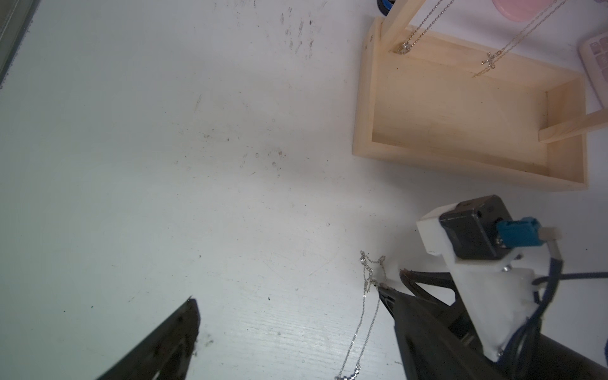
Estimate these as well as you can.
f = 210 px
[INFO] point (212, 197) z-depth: 237 millimetres
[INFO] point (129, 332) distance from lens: 212 millimetres
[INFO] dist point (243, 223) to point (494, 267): 211 millimetres
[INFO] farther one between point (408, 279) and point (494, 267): Point (408, 279)
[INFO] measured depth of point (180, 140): 238 millimetres
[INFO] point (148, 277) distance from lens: 219 millimetres
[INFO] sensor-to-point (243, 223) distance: 239 millimetres
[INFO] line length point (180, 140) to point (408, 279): 286 millimetres
